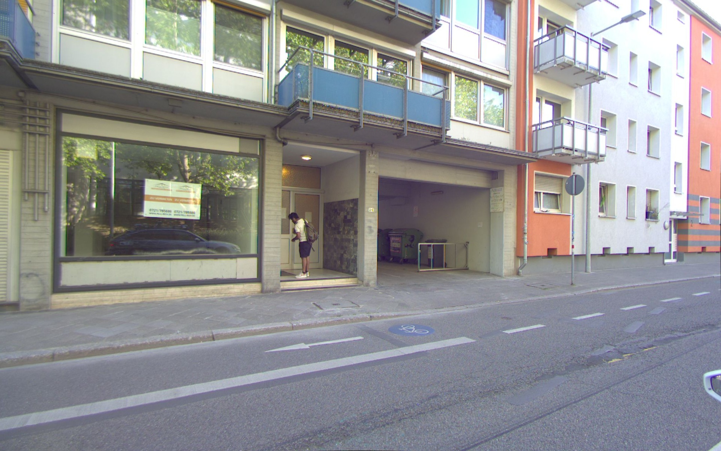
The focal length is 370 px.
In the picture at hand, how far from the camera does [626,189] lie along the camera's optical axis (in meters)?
16.2

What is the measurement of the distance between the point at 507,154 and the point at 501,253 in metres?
3.16

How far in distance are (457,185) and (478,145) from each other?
12.7 feet

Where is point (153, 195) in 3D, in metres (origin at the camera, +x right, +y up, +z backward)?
(-4.09, 0.61, -7.21)

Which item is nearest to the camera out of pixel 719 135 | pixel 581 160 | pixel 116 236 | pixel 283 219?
pixel 283 219

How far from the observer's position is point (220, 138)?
7.74 metres

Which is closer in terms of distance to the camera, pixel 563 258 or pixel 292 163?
pixel 292 163

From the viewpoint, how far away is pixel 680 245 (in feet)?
61.8

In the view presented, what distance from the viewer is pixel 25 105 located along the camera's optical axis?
6.10m

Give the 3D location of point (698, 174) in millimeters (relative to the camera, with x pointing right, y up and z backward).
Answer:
(17763, 2725, -19612)

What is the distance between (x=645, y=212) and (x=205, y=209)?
65.0 feet

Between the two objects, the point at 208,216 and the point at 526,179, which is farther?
the point at 208,216

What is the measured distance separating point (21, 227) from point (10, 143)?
1339 mm

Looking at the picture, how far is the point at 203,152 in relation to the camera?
783 centimetres

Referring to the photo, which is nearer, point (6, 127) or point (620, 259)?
point (6, 127)

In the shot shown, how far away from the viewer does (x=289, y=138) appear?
8.52 meters

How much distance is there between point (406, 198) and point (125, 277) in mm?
11976

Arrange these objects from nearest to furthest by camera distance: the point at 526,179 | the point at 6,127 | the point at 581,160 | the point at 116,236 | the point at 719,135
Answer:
1. the point at 6,127
2. the point at 526,179
3. the point at 581,160
4. the point at 116,236
5. the point at 719,135

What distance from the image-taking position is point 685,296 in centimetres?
892

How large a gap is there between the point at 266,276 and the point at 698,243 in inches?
922

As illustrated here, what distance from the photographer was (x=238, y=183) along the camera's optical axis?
9.60 meters

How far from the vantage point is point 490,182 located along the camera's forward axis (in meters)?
12.5

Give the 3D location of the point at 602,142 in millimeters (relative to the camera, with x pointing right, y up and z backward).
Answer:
(9580, 3288, -14822)
